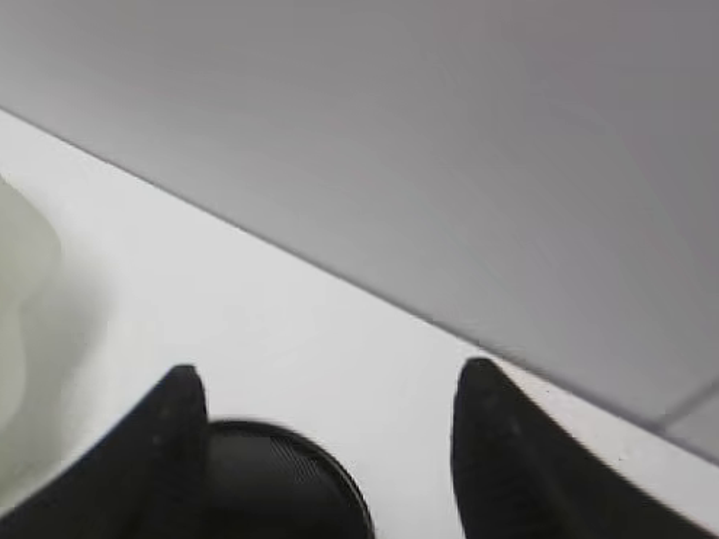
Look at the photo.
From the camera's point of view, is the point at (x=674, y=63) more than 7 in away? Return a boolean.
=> True
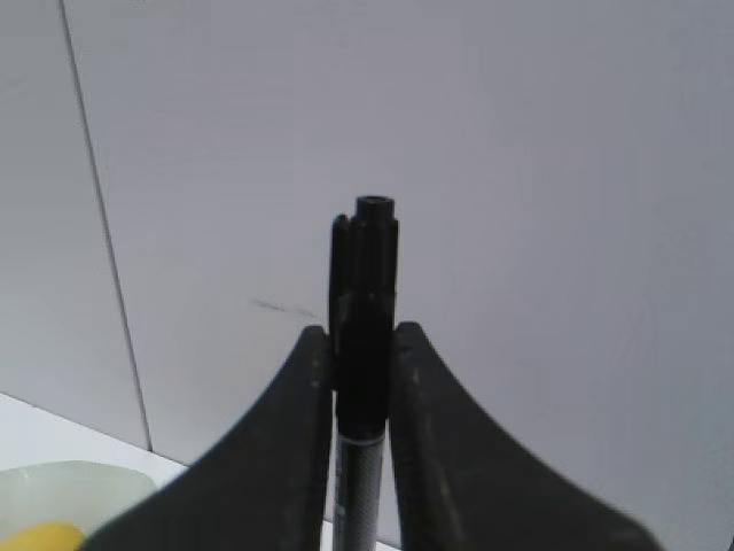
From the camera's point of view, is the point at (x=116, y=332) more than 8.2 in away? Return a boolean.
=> True
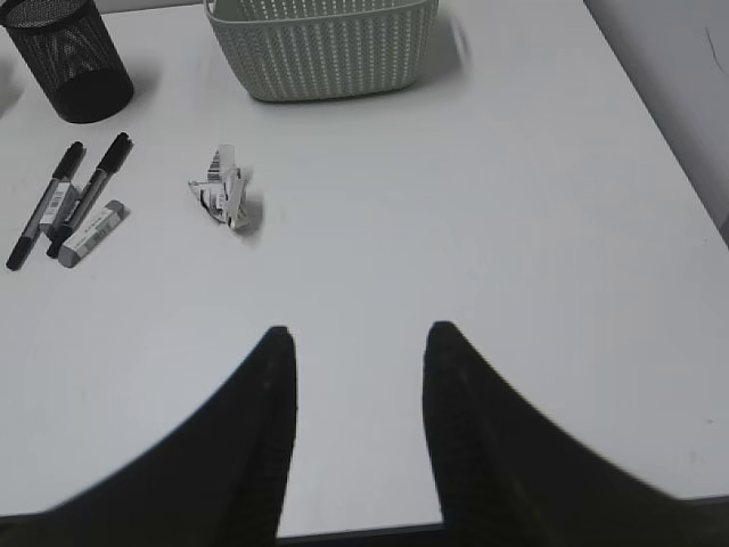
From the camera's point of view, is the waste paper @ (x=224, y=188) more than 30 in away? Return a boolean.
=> False
